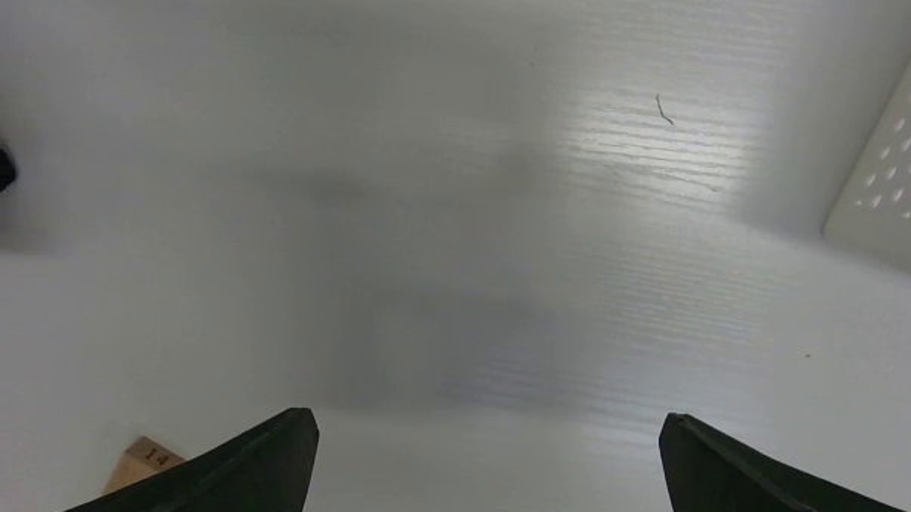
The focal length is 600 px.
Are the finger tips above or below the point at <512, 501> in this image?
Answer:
above
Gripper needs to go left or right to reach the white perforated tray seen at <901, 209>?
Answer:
right
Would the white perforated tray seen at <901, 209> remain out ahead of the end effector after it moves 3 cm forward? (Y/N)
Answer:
Y
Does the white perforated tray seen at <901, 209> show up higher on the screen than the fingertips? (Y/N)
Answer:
Y
